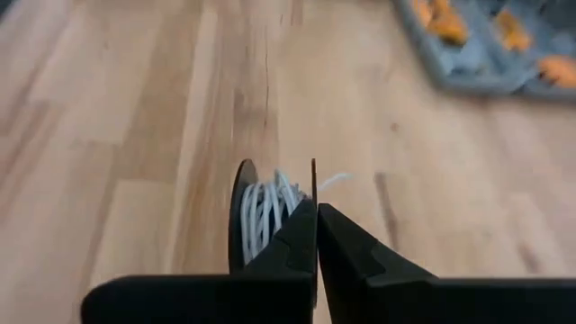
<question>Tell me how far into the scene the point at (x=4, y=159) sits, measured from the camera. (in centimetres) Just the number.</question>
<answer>21.8</answer>
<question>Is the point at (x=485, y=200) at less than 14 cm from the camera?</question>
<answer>No.</answer>
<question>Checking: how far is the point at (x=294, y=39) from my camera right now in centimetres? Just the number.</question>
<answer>36.0</answer>
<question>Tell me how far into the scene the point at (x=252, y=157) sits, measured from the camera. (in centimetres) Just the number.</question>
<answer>26.2</answer>
